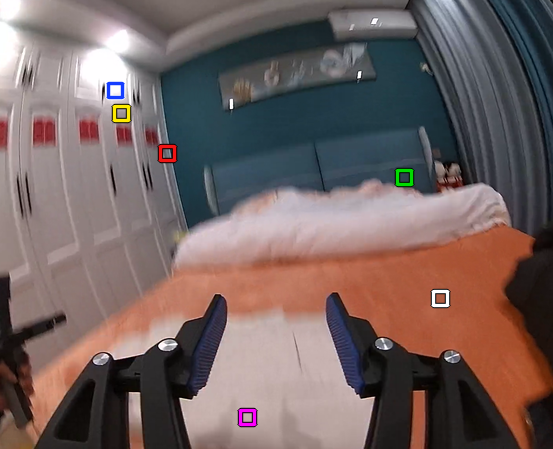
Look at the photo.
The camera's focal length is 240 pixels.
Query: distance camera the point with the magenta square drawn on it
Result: 0.26 metres
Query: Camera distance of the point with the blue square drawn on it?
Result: 1.47 metres
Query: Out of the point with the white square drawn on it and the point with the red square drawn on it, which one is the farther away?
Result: the point with the red square drawn on it
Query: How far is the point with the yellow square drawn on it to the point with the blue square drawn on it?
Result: 0.24 metres
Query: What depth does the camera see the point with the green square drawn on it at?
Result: 1.66 metres
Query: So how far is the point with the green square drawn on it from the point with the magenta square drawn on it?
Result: 1.86 metres
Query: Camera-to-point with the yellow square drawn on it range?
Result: 1.57 metres
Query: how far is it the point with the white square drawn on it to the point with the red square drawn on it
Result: 2.47 metres
